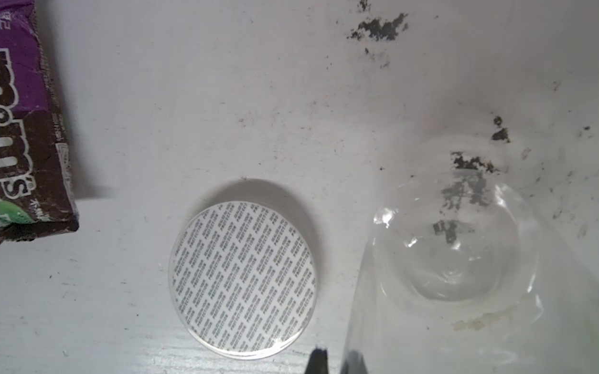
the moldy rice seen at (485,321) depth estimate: 16.6 cm
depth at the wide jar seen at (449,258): 16.4 cm
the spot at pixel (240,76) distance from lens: 17.8 cm
